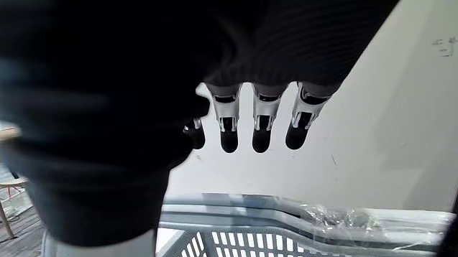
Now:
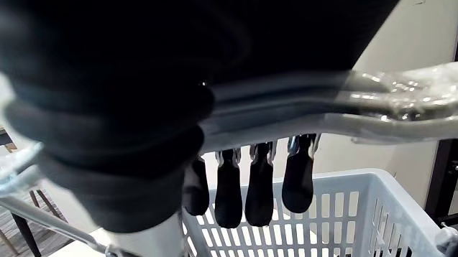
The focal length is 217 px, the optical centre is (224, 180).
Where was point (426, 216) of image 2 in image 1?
out of view
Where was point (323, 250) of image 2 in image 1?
out of view
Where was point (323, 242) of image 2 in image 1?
out of view
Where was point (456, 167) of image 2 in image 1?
out of view
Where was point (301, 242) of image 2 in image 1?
out of view
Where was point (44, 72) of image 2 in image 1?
on the gripper
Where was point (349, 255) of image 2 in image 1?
out of view
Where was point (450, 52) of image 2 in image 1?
out of view
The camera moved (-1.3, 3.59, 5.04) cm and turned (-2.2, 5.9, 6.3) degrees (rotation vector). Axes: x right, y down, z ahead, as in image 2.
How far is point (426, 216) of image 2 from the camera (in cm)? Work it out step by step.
Match in image 1: out of view, so can't triangulate
Depth ≈ 18.1 cm
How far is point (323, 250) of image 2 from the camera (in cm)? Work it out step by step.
Match in image 1: out of view, so can't triangulate
Depth ≈ 33.8 cm
